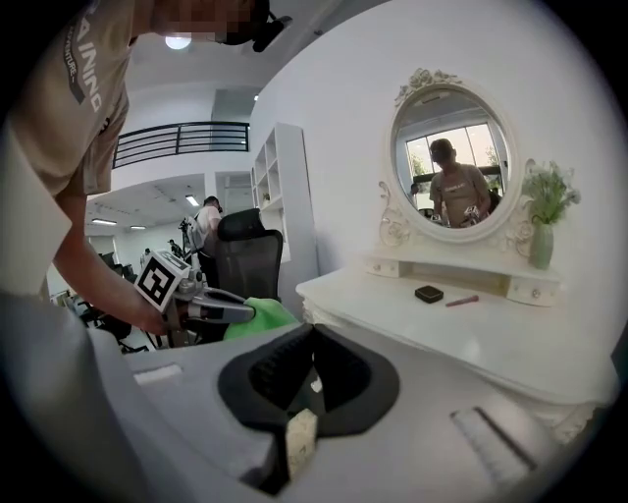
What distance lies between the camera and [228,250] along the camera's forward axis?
0.895m

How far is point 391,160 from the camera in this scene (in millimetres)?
564

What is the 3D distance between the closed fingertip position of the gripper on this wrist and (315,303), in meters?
0.397

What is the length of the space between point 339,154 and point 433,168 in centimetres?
56.9

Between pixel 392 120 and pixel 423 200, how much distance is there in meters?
0.391

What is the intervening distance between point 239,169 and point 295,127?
2.137 meters

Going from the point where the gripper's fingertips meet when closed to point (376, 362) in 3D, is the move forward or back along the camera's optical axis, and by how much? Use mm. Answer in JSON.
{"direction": "back", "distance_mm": 51}

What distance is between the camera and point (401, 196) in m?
0.570

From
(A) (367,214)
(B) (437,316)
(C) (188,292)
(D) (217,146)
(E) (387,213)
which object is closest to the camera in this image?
(C) (188,292)

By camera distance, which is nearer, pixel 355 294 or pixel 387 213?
pixel 355 294

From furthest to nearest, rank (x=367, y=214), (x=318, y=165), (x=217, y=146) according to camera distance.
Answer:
(x=217, y=146) > (x=318, y=165) > (x=367, y=214)

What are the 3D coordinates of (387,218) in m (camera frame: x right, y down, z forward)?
(0.334, -0.149, 0.647)

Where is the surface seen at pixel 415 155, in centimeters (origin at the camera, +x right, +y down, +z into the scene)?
(42.4, -40.3, 49.6)

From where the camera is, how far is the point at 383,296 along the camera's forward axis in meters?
0.440

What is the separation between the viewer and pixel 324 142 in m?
0.918

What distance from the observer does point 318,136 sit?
0.951 m

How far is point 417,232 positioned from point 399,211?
0.119 meters

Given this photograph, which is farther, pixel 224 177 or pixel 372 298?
pixel 224 177

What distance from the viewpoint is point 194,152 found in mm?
2118

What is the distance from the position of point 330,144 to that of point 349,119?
218 millimetres

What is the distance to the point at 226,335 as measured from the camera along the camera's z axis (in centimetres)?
21.0

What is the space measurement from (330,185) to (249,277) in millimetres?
805

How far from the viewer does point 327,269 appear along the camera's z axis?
3.903ft

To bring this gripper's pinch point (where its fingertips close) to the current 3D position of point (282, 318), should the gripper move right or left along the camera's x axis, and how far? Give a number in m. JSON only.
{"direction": "left", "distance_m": 0.054}

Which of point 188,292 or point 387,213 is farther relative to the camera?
point 387,213

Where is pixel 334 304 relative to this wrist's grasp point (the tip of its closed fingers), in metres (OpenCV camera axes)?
(0.064, 0.114, 0.338)

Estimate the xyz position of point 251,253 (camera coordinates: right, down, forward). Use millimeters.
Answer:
(-393, 22, 864)
